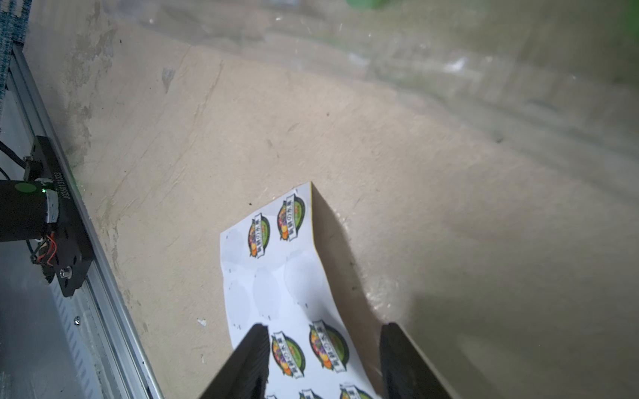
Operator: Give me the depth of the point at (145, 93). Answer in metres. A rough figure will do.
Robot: 0.21 m
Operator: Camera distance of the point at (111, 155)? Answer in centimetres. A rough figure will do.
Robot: 25 cm
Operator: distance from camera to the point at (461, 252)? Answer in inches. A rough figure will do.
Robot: 4 in
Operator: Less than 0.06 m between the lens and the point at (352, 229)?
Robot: no
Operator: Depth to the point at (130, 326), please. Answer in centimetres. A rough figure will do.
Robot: 23 cm
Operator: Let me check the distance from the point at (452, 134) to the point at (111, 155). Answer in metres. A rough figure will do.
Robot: 0.29 m
